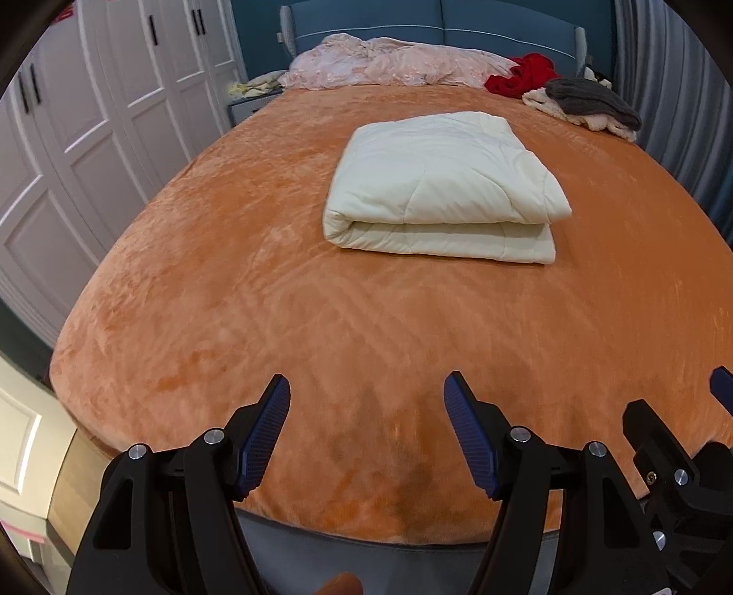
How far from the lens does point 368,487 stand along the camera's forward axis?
0.564 feet

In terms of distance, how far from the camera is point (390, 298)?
10.75 inches

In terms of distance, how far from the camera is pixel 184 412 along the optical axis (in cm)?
20.4

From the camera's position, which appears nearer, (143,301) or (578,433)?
(578,433)

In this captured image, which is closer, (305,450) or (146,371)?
(305,450)

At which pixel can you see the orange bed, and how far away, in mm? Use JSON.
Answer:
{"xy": [229, 298], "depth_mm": 291}

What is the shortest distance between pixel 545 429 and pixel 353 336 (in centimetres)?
18.3

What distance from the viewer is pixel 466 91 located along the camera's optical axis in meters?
0.923

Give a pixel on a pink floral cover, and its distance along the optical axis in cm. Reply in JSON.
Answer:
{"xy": [390, 63], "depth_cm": 100.0}

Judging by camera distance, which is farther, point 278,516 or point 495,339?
point 495,339

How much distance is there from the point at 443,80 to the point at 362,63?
15.41 inches

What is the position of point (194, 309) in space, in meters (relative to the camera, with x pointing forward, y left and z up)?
(0.283, 0.196, -0.012)

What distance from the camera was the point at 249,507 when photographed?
0.559ft

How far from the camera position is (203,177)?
525mm

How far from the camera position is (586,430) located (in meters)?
0.168

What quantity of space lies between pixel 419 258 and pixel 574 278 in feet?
0.617

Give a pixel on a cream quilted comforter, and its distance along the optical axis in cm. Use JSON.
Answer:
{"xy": [441, 187], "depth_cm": 24.6}

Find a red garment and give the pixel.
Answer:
[524, 77]

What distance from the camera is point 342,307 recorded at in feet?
0.887

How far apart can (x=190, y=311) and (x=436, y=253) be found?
281mm

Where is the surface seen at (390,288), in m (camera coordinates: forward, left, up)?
(0.281, -0.024, 0.009)
